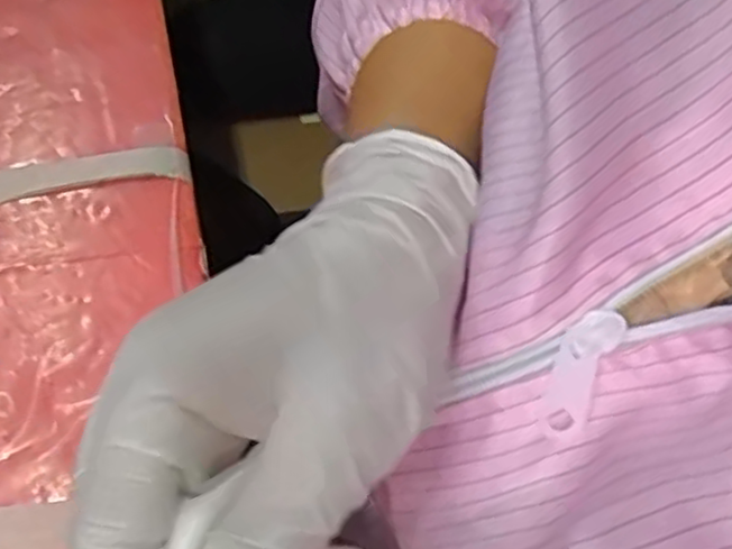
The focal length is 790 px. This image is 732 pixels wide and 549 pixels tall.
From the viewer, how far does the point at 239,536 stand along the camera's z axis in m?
0.156

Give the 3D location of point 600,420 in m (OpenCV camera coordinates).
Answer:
(0.055, 0.035, 0.196)

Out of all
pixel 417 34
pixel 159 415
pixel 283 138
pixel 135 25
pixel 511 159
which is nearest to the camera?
pixel 159 415

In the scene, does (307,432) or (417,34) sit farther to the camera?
(417,34)

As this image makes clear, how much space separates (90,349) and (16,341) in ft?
0.096

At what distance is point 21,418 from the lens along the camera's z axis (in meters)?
0.272

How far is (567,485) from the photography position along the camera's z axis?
197 mm

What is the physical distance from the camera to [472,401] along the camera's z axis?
0.665 feet

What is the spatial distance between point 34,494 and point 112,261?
0.098 m

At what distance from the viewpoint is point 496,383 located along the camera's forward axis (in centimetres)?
20.0

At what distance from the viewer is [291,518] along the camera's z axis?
15.5 centimetres

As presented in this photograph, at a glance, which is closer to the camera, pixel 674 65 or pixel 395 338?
pixel 395 338

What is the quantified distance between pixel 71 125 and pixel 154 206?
6.0cm

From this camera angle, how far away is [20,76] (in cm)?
35.9

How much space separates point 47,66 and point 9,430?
0.610 feet

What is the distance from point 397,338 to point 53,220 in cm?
20.3

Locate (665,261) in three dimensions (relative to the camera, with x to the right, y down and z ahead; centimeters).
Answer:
(7.0, -0.3, 19.6)

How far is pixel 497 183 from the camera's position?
8.51 inches

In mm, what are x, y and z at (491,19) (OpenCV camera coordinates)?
(44, -90, 288)

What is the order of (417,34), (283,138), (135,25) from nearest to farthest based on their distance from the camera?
(417,34) < (135,25) < (283,138)

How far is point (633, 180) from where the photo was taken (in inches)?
7.91

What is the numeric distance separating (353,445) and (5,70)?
29.1cm

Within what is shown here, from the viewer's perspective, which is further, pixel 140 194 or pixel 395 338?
pixel 140 194
